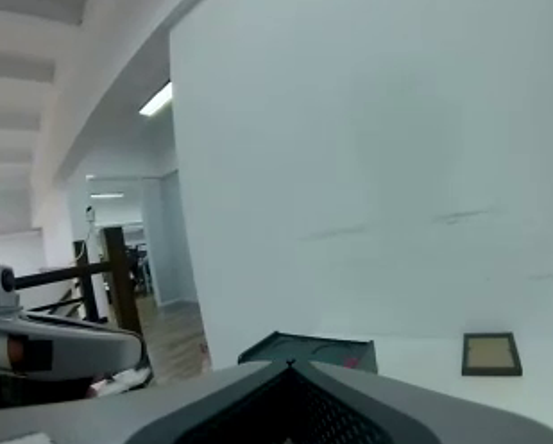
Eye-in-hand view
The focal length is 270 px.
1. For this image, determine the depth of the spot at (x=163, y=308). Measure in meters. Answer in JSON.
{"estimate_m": 4.13}
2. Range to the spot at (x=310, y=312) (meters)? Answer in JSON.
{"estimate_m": 0.77}
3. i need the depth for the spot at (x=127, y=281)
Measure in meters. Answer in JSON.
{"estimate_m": 1.90}
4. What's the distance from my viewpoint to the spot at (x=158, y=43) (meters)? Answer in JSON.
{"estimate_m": 1.21}
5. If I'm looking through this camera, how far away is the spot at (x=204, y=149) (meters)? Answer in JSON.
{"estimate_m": 1.00}
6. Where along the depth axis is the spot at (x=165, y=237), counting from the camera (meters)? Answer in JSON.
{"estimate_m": 4.48}
